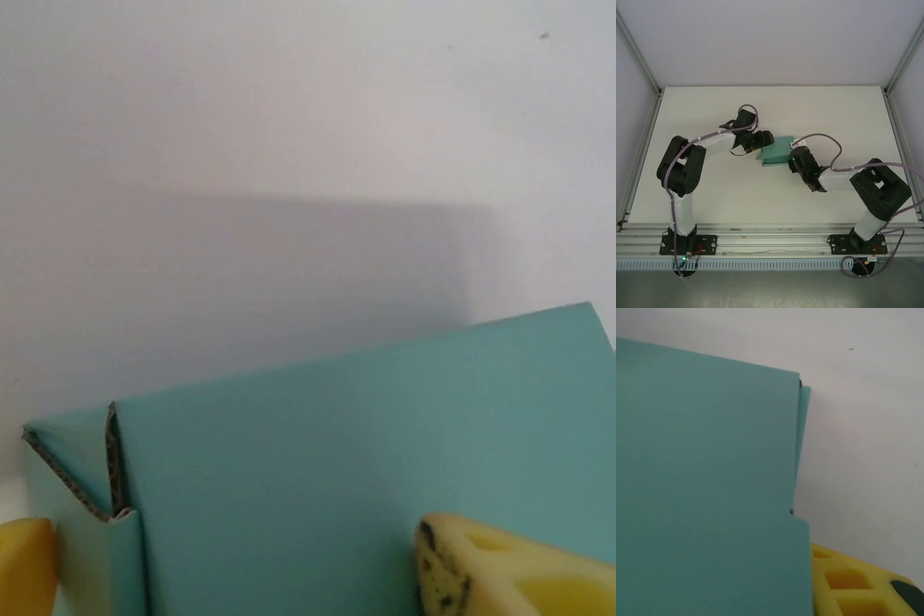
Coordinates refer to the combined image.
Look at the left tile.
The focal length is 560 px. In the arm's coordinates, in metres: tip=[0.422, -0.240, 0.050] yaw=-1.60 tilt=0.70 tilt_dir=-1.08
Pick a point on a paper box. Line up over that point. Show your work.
Paper box: pixel (344, 482)
Going straight down, the gripper lands at: (237, 545)
Gap right in the image ≈ 0.015 m
Gap up in the image ≈ 0.011 m
Image right, in the arm's axes = (cos(yaw), sin(yaw)) = (cos(-1.60), sin(-1.60)) = (-0.029, -1.000)
Image up, in the arm's axes = (-sin(yaw), cos(yaw)) = (1.000, -0.029)
Move = gap right · image right + gap up · image up = 0.015 · (-0.029, -1.000) + 0.011 · (1.000, -0.029) = (0.011, -0.015) m
Goal = tip + move = (0.422, -0.240) + (0.011, -0.015) = (0.433, -0.255) m
Length of the move = √(0.011² + (-0.015)²) = 0.019 m
Lined up before the move (within 0.02 m)? 0.019 < 0.02, so yes
